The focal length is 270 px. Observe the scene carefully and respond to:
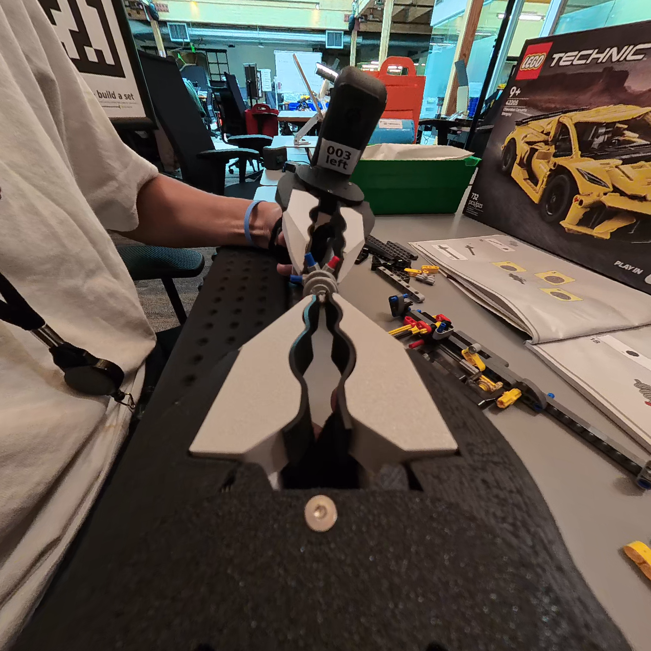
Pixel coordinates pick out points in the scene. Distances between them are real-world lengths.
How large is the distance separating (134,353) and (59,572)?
148 mm

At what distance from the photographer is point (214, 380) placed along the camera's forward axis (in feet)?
0.272

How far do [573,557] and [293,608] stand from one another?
0.631 ft

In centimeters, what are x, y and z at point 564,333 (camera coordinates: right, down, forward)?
(23.8, 0.8, 27.2)

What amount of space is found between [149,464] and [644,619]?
22.8 cm

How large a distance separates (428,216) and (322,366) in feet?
1.548

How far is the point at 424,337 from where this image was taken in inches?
10.28

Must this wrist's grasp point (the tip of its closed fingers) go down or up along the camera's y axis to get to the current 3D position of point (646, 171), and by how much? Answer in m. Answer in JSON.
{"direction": "up", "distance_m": 0.172}

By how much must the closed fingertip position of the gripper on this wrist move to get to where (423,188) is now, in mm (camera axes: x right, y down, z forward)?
(195, -256, 389)

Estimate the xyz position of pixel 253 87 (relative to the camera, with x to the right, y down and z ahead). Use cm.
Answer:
(-81.7, -270.4, 311.0)

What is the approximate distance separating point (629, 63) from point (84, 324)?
2.112 feet

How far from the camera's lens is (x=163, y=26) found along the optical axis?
4.922 metres

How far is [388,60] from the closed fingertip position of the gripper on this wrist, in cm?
149.9

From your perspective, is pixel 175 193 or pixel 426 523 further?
pixel 175 193

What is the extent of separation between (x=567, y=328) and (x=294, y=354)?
1.026 feet

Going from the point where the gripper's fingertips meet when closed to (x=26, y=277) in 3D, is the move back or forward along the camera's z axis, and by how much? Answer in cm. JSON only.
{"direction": "forward", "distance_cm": 2.2}

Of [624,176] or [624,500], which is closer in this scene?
[624,500]

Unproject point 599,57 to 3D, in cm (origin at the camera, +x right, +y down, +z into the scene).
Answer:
(35.2, -34.4, 35.0)

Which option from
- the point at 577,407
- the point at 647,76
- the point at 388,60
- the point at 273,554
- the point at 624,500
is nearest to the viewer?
the point at 273,554

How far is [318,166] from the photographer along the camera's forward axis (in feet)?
0.926

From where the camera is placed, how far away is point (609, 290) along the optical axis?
0.337 m

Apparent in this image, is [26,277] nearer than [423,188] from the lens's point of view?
Yes

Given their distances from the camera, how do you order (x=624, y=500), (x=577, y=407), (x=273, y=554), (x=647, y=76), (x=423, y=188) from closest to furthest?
(x=273, y=554), (x=624, y=500), (x=577, y=407), (x=647, y=76), (x=423, y=188)

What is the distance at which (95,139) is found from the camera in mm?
284

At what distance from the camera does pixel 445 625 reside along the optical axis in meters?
0.038

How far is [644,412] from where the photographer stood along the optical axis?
0.691ft

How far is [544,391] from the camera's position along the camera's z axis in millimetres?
231
